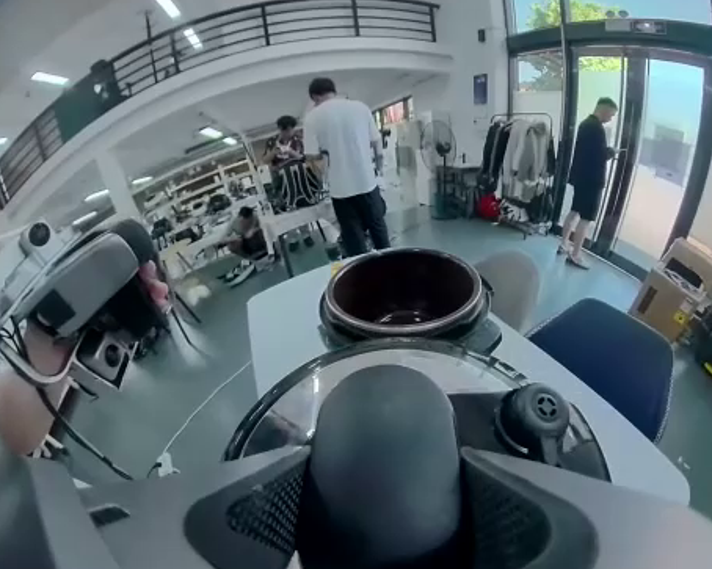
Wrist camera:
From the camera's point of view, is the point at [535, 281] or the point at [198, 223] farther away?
The point at [198, 223].
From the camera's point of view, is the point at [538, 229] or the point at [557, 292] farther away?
The point at [538, 229].
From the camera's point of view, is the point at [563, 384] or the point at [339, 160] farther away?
The point at [339, 160].
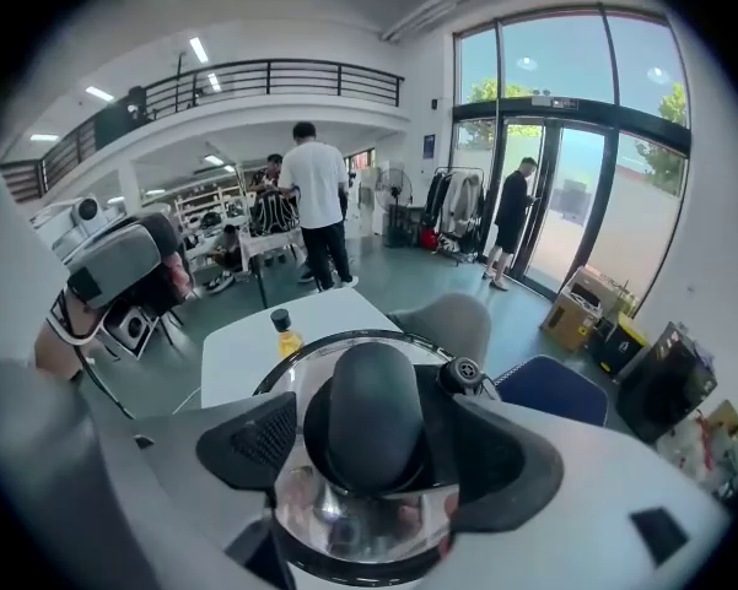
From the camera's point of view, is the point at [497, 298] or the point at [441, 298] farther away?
The point at [497, 298].
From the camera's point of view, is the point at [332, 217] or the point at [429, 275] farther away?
The point at [429, 275].
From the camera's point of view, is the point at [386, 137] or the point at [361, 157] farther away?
The point at [361, 157].
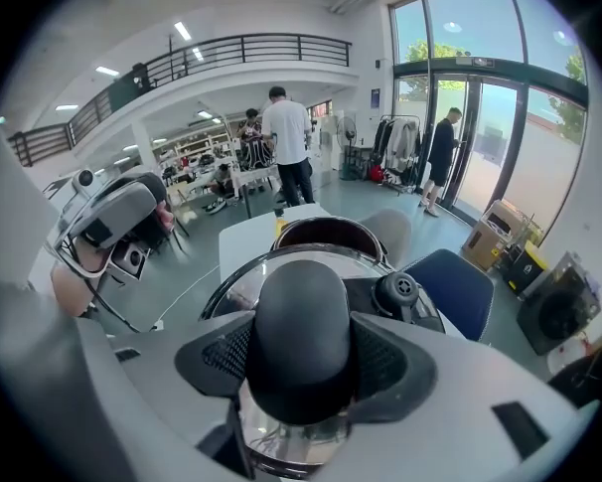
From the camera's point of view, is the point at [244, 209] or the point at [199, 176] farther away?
The point at [199, 176].
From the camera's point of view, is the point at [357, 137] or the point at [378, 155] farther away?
The point at [357, 137].
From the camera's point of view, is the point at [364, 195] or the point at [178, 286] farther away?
The point at [364, 195].
